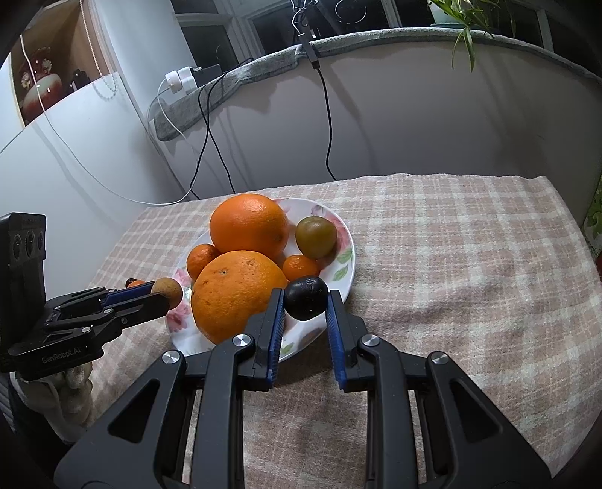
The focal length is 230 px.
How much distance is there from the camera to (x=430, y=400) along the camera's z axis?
5.4 centimetres

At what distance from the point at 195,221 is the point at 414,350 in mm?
341

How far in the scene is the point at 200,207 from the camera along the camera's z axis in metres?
0.369

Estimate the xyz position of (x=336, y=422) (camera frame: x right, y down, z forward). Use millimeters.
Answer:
(21, 114, 109)

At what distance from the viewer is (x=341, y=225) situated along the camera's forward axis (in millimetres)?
187

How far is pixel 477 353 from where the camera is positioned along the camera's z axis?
0.350ft

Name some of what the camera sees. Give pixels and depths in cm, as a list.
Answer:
- dark plum (306, 297): 11.3 cm

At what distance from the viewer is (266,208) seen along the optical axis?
0.188 metres

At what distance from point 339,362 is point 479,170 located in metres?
0.463

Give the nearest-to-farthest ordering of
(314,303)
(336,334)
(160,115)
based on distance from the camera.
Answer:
(336,334) < (314,303) < (160,115)

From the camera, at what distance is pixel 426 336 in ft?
0.435

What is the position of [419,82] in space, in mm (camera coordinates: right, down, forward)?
(189, -252, 278)

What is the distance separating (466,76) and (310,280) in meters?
0.402

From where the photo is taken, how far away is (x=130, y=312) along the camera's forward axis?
0.122m

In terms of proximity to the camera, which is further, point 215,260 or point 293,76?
point 293,76

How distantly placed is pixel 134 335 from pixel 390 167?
495mm

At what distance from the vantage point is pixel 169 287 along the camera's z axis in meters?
0.158
